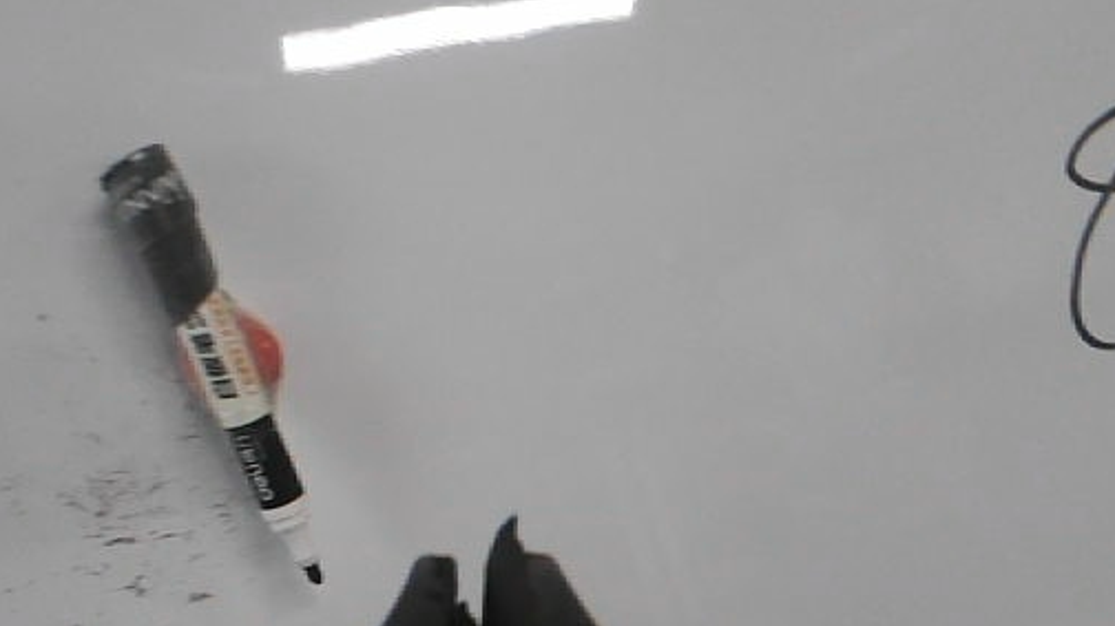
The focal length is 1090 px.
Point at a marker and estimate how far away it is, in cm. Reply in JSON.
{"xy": [220, 337], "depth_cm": 30.9}
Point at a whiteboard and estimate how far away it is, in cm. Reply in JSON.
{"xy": [689, 282], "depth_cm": 36.4}
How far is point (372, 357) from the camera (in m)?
0.35
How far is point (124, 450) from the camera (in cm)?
33.7
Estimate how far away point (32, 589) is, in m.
0.34
